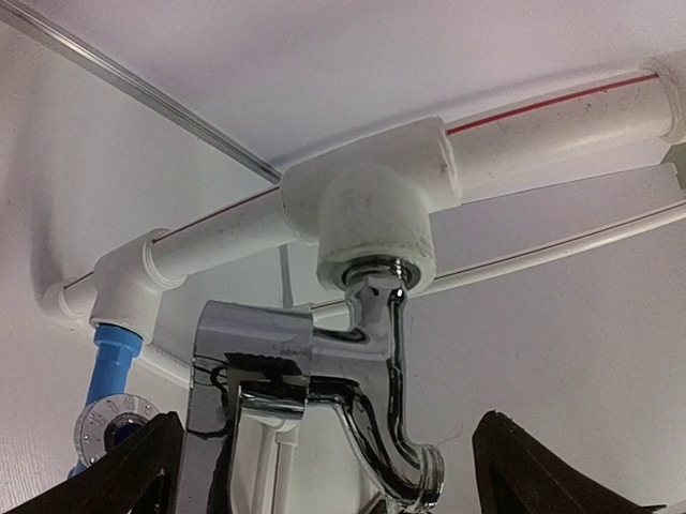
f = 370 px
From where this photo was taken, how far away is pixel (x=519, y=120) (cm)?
Roughly 10.6 centimeters.
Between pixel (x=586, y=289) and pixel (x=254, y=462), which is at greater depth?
Pixel (x=586, y=289).
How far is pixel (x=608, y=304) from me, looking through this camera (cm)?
Roughly 73.9 centimeters.
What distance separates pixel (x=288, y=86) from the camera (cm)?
Roughly 47.2 centimeters.
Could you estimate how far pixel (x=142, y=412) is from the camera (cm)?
Roughly 15.4 centimeters.
